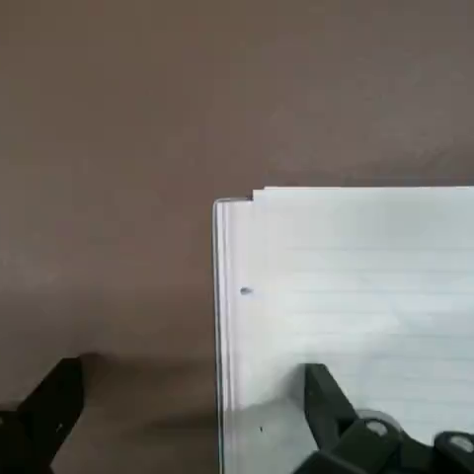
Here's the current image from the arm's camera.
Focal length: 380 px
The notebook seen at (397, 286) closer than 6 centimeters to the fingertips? no
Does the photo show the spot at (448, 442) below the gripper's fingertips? yes
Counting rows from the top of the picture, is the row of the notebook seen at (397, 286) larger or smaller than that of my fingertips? smaller
